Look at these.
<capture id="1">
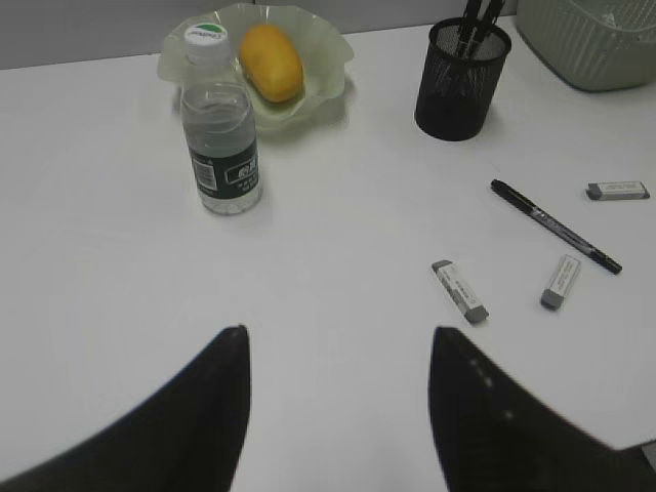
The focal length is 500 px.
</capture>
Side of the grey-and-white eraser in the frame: right.
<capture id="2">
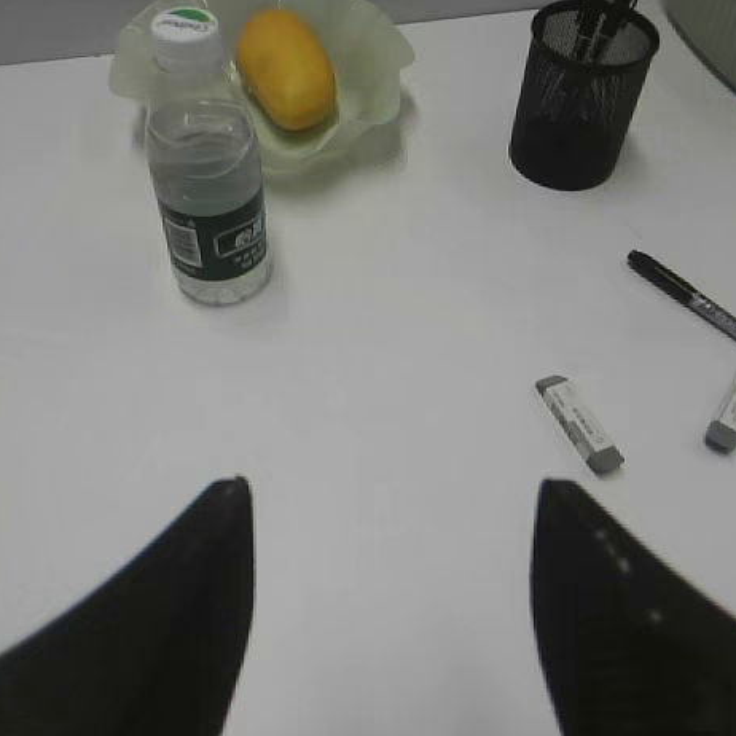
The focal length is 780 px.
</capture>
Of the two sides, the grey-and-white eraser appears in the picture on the right.
